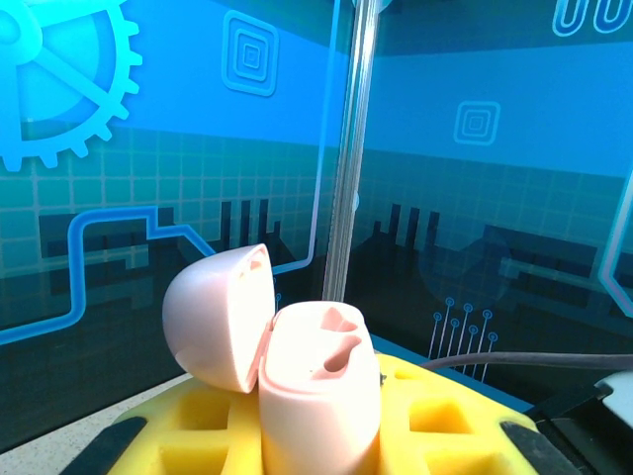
In this picture, how far from the camera is the spot at pixel x=38, y=337?
[A] 476 mm
[B] 850 mm
[A] 476 mm
In this picture, how far from the camera is the pale pink charging case seen at x=318, y=391?
[A] 56 mm
[B] 36 mm
[A] 56 mm
Which is closer to the camera if you compare the spot at pixel x=543, y=290 and the spot at pixel x=142, y=146?
[A] the spot at pixel x=142, y=146
[B] the spot at pixel x=543, y=290
[A] the spot at pixel x=142, y=146
I need to know if the spot at pixel x=432, y=242 is closer than 400 mm to the camera.
[A] Yes
[B] No
[B] No
